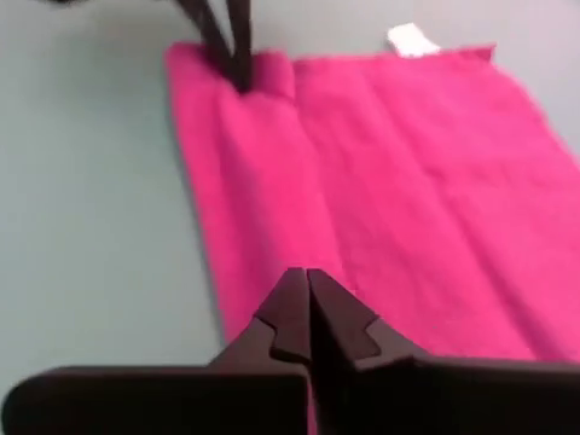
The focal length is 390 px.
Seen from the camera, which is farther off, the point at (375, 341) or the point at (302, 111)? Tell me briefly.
That's the point at (302, 111).
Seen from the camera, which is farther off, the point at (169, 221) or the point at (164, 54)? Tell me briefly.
That's the point at (164, 54).
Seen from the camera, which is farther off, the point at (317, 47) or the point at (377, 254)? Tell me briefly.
That's the point at (317, 47).
